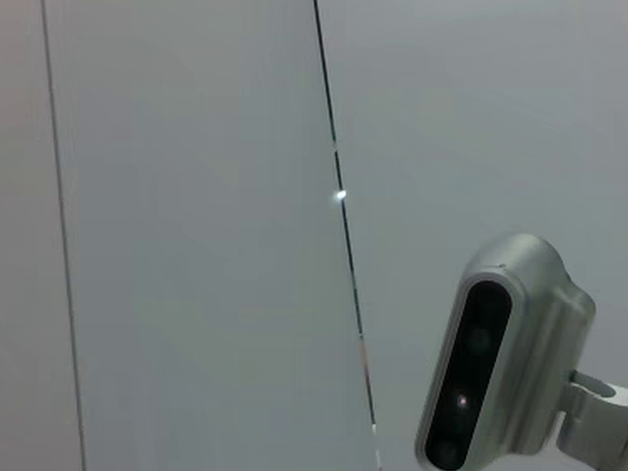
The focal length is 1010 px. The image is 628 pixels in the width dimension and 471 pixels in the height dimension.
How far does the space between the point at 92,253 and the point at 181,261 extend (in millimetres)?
94

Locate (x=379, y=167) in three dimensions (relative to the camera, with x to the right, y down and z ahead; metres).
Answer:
(0.058, -0.060, 0.913)

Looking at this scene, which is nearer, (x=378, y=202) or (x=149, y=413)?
(x=149, y=413)

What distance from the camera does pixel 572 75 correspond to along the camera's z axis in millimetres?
847

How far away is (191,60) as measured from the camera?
761 millimetres

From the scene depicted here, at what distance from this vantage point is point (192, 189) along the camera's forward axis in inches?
28.66

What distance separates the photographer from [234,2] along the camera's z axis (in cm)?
83.7

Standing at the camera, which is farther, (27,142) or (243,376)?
(243,376)

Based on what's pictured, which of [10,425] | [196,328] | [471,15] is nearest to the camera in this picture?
[10,425]

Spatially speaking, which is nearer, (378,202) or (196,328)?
(196,328)

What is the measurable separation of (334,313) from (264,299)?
11.7cm

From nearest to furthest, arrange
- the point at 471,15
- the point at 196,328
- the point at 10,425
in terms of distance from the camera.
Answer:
the point at 10,425 → the point at 196,328 → the point at 471,15

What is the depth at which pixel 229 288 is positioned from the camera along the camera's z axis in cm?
74.6

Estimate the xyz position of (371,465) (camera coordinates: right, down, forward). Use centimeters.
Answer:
(5.1, 20.3, 89.8)

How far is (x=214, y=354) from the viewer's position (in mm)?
713

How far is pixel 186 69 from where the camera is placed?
752 millimetres

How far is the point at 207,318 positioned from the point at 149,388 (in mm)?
89

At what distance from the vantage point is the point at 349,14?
36.71 inches

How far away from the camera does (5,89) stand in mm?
575

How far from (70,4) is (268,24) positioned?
0.871ft

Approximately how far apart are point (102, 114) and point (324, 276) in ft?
0.980

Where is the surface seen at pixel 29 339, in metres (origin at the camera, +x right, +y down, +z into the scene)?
(-0.157, 0.058, 0.550)

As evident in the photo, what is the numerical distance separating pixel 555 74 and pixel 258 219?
26.9 centimetres
